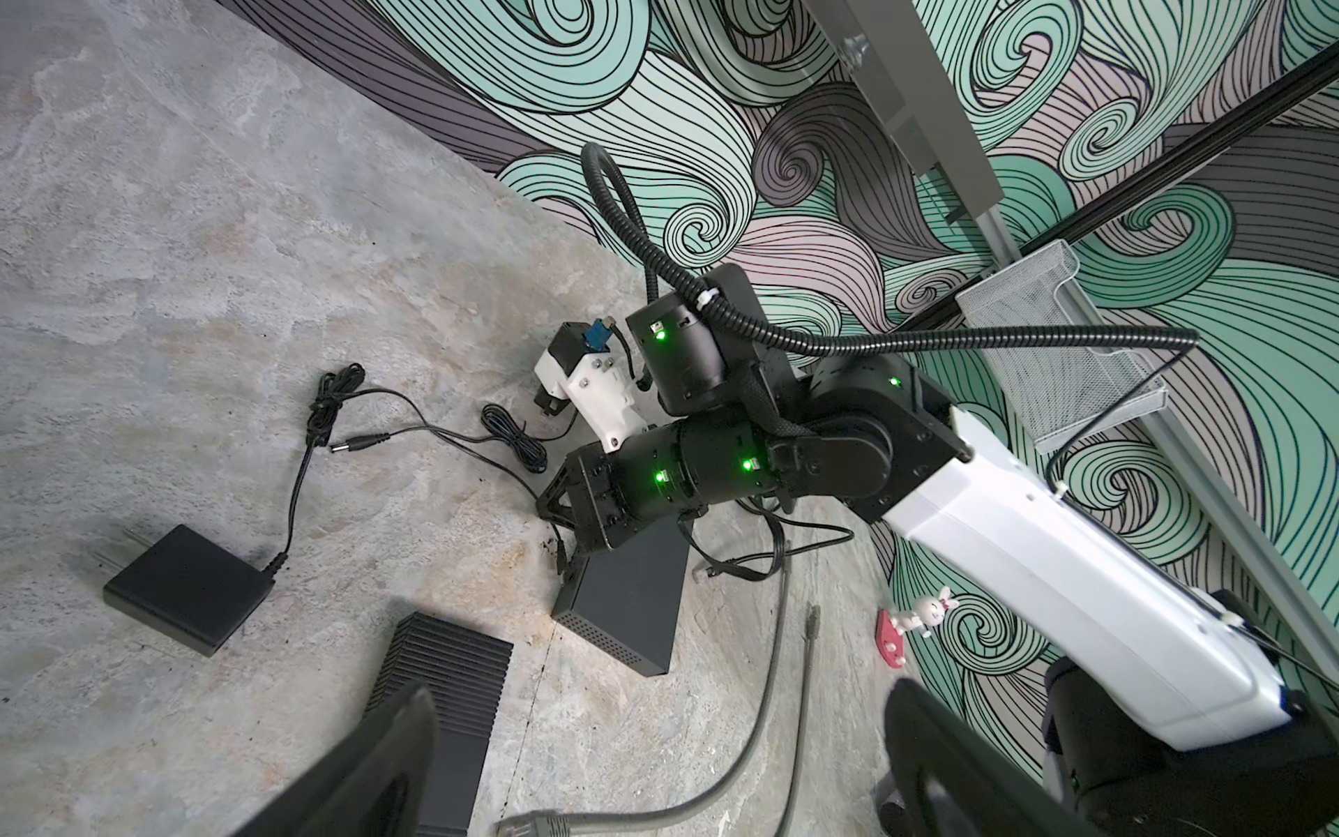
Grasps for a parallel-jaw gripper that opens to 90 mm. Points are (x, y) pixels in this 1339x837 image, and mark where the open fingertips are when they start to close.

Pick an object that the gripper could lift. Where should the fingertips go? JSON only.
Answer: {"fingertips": [[302, 381], [353, 423]]}

